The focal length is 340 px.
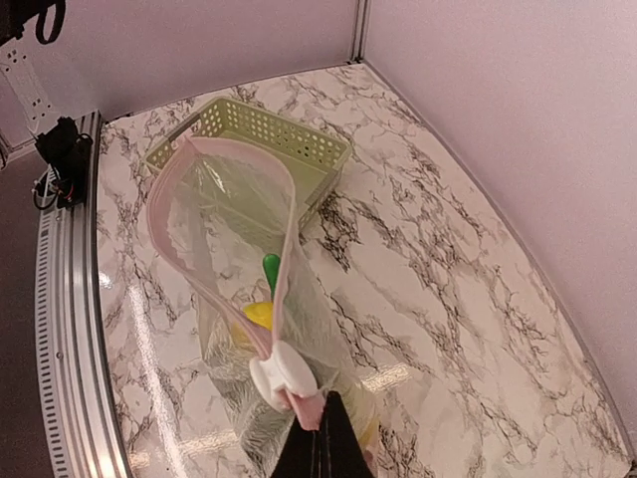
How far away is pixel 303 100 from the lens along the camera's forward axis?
2.438 feet

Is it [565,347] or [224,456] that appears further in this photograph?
[565,347]

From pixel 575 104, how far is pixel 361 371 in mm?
500

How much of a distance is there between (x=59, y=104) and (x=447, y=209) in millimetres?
922

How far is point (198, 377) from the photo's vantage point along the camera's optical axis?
16.34 inches

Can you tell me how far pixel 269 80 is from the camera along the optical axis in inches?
31.10

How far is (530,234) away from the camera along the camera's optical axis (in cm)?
54.2

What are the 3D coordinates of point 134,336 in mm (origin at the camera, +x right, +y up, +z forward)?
(-254, -144, 439)

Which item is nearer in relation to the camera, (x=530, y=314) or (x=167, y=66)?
(x=530, y=314)

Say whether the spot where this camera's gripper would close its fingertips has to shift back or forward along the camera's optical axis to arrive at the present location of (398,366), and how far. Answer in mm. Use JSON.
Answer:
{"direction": "forward", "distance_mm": 340}

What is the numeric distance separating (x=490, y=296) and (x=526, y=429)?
0.721ft

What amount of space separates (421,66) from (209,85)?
21.11 inches

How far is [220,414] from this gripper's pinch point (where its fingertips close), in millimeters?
365

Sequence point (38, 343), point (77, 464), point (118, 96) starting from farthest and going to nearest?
point (118, 96) > point (38, 343) > point (77, 464)

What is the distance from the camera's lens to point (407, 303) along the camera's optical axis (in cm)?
48.4

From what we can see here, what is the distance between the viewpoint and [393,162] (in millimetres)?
639

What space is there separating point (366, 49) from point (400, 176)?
1.564ft

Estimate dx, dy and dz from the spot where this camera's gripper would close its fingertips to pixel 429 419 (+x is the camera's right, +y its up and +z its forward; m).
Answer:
(0.157, -0.191, 0.299)

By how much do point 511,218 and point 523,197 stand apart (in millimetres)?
52

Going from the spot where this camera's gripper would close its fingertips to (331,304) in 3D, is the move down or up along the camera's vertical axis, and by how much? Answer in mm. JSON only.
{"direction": "down", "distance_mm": 45}

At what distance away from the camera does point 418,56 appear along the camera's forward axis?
0.68 m

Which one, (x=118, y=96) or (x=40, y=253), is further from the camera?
(x=118, y=96)

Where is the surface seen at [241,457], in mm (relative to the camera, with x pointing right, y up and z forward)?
(-86, -276, 362)

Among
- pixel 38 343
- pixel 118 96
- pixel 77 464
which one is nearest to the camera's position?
pixel 77 464

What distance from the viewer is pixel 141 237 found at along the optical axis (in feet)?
1.74

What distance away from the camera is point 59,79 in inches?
24.01

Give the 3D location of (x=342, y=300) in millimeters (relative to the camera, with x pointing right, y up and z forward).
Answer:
(47, -91, 486)
